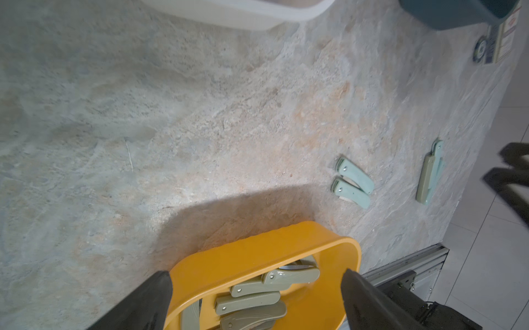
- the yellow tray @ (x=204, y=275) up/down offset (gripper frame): 6.0 cm down
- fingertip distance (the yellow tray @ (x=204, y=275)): 8.7 cm
